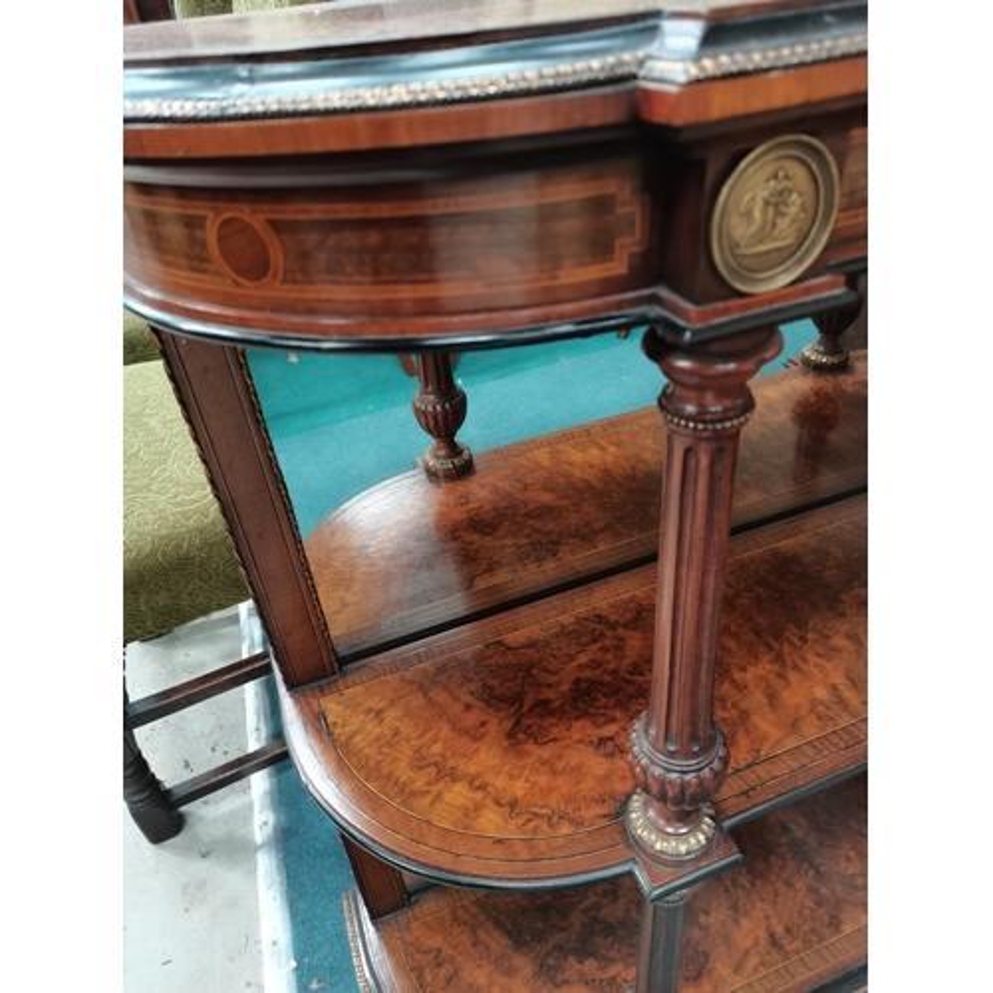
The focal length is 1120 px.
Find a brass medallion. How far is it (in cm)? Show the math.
Pixel: (775, 213)
Edges: (735, 288), (815, 140)
Span in pixels = √((815 − 735)² + (288 − 140)²) = 168 px
Real span ≈ 8.6 cm
Depth = focal length × real span ÷ span in pixels = 1120 × 8.6 ÷ 168 = 57.3 cm
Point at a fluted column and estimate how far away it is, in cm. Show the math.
Pixel: (692, 588)
Edges: (668, 858), (711, 346)
Span in pixels = √((711 − 668)² + (858 − 346)²) = 514 px
Real span ≈ 31.3 cm
Depth = focal length × real span ÷ span in pixels = 1120 × 31.3 ÷ 514 = 68.2 cm
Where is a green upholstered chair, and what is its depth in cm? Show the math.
Pixel: (171, 580)
Edges: (136, 318), (179, 827)
Span in pixels = √((179 − 136)² + (827 − 318)²) = 511 px
Real span ≈ 54.7 cm
Depth = focal length × real span ÷ span in pixels = 1120 × 54.7 ÷ 511 = 119.9 cm
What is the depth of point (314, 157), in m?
0.551
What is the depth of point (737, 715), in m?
0.933
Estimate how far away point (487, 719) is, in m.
0.946
